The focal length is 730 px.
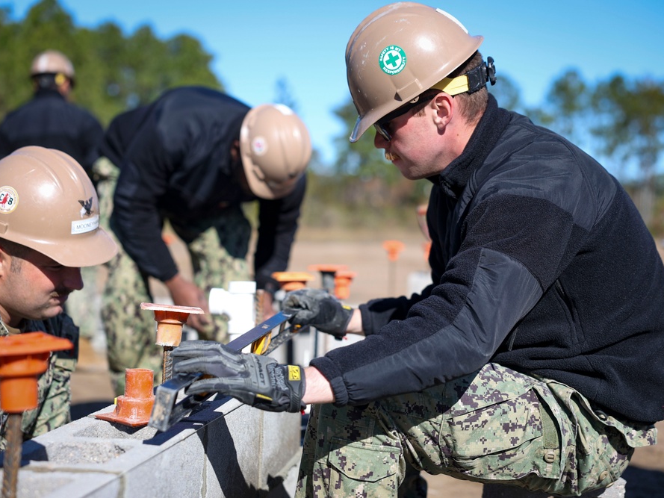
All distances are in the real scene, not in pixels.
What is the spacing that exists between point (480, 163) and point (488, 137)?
0.37ft

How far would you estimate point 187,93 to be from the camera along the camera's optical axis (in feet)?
18.0

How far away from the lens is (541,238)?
239 centimetres

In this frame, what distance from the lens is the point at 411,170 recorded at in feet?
9.54

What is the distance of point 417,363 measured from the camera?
7.39 feet

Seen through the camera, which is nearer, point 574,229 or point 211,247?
point 574,229

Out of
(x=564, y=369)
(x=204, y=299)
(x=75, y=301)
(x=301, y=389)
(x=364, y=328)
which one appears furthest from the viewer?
(x=75, y=301)

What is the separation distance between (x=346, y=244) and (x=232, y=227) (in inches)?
993

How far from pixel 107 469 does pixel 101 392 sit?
194 inches

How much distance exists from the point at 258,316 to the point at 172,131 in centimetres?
148

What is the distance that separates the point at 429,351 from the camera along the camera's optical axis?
7.40ft

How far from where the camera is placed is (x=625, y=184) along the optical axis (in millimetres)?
53002

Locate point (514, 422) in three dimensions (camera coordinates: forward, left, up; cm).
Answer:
(257, -65, -61)

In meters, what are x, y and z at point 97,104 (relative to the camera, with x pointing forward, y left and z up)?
(34.25, 11.00, 6.80)

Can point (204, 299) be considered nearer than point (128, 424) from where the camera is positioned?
No

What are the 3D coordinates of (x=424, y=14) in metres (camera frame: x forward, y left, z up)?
(2.89, -0.37, 0.93)

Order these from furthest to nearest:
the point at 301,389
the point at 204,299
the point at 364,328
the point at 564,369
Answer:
the point at 204,299
the point at 364,328
the point at 564,369
the point at 301,389

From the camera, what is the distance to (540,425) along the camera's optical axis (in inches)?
104

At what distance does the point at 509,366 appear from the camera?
2826mm

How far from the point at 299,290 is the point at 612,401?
1476 millimetres

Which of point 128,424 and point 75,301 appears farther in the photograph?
point 75,301

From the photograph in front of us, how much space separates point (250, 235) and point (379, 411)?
12.9 ft

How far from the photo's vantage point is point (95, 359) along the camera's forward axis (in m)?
7.78
